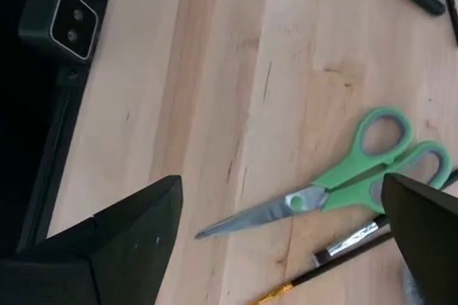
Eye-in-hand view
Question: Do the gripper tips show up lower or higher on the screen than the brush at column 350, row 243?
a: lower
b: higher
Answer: b

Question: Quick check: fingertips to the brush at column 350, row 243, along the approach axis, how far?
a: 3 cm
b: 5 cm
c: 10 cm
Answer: c

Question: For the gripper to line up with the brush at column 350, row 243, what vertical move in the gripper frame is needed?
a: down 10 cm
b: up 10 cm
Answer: a

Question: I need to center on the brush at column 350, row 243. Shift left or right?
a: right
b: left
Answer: a

